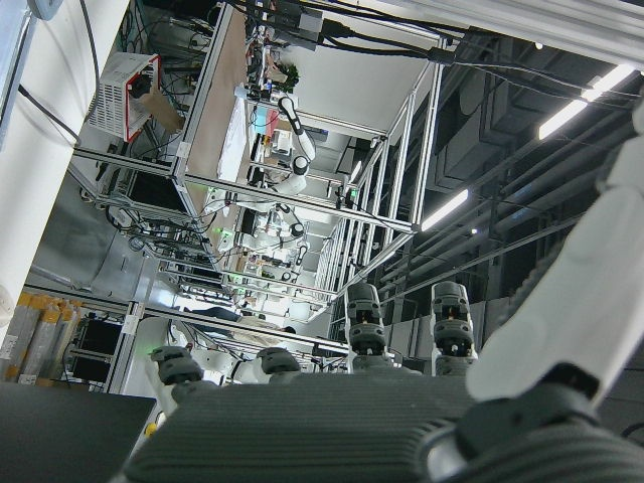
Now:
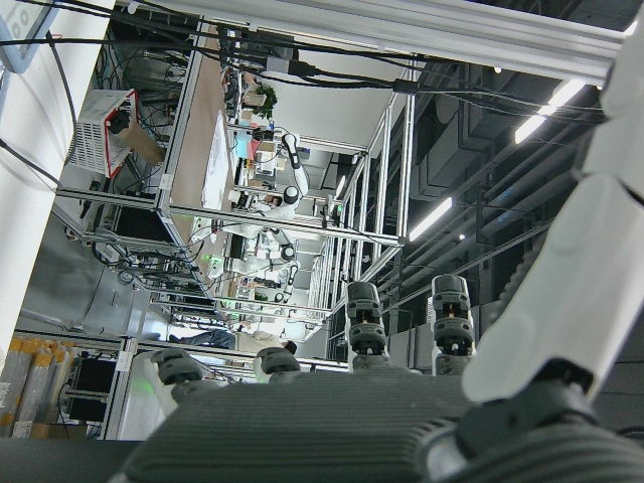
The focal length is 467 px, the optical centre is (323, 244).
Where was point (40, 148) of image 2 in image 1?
[62, 100]
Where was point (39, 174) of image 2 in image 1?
[59, 127]
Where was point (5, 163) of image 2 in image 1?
[26, 113]
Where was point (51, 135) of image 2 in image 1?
[73, 89]
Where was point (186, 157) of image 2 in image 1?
[205, 127]
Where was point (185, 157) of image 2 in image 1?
[204, 127]
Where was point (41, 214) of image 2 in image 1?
[58, 170]
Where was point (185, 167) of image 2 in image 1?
[203, 137]
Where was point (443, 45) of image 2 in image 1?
[485, 15]
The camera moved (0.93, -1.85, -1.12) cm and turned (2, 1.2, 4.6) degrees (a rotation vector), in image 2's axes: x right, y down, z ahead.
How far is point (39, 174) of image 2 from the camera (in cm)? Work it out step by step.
Match in image 1: (59, 127)
Lens distortion: small
With the camera's turn undone = (59, 127) rotated by (-2, -1.2, -4.6) degrees = (40, 165)
Disparity in y = 165 − 174 = -9 px, too small to triangulate
Estimated depth ≈ 102.5 cm
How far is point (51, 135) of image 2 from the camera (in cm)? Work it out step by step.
Match in image 1: (73, 89)
Lens distortion: small
With the camera's turn undone = (73, 89) rotated by (-2, -1.2, -4.6) degrees = (52, 126)
Disparity in y = 126 − 135 = -9 px, too small to triangulate
Estimated depth ≈ 105.2 cm
